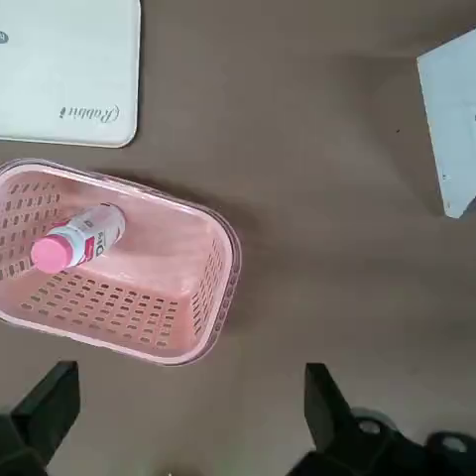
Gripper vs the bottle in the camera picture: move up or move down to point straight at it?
up
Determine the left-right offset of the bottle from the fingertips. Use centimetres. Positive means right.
-14.6
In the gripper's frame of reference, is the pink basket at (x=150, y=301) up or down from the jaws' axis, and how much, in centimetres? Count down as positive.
9.3
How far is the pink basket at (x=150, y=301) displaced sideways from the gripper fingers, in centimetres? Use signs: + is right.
-9.7
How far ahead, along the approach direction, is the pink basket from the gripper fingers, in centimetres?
42.1
